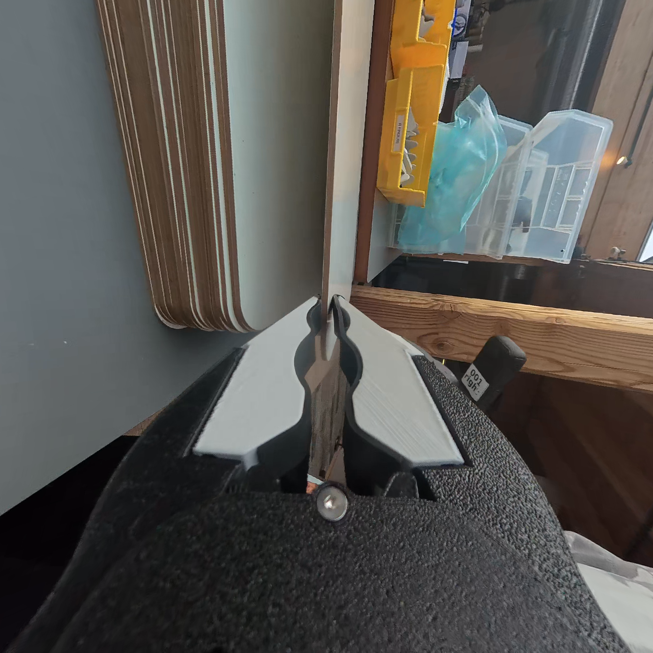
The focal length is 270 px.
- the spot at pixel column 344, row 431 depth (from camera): 8.0 centimetres
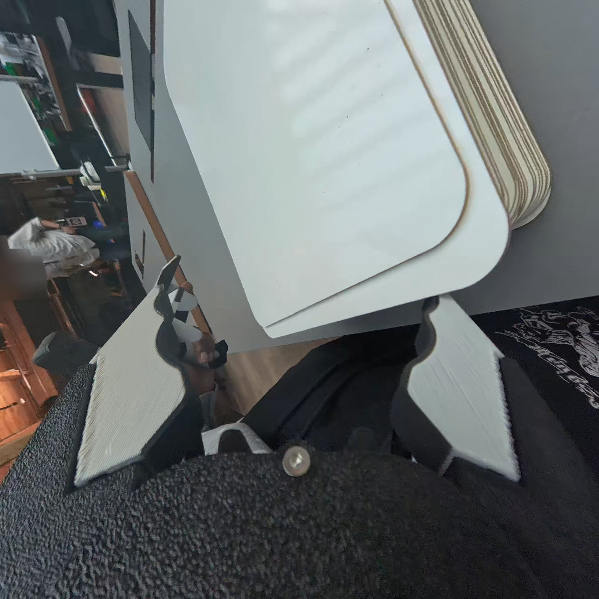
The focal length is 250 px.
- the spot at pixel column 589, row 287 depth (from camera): 14.7 centimetres
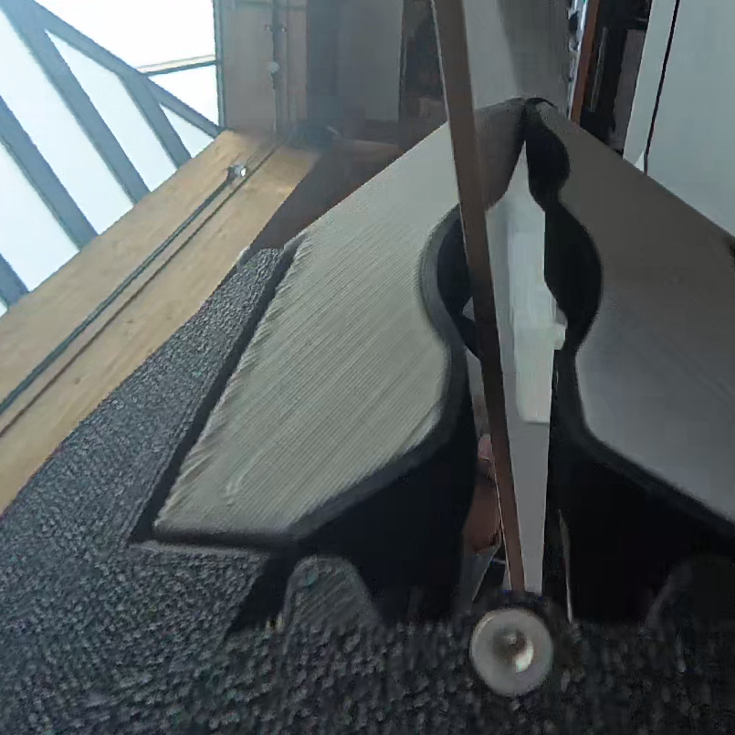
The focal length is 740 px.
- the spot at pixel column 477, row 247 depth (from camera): 10.8 centimetres
